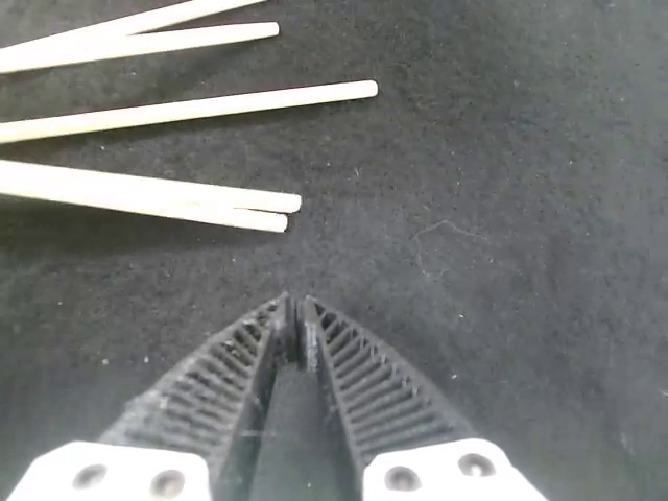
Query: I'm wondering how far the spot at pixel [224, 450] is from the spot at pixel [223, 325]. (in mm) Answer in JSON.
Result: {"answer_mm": 74}
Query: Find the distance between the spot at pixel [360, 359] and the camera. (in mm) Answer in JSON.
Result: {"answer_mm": 106}
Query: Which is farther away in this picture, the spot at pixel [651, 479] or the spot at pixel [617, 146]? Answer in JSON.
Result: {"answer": "spot at pixel [617, 146]"}
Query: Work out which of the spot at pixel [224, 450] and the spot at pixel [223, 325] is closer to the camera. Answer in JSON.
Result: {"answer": "spot at pixel [224, 450]"}
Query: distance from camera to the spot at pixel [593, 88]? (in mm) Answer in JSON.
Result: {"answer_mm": 201}
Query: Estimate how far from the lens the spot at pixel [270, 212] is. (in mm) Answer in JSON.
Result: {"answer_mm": 164}
